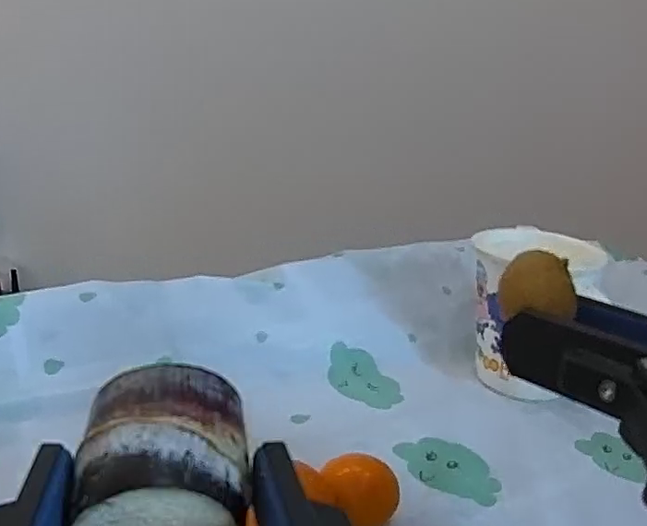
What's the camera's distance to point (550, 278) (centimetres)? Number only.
15.2
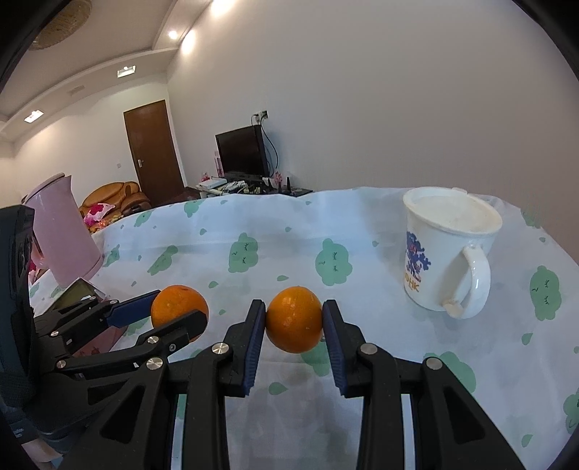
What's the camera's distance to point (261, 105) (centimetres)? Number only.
154.9
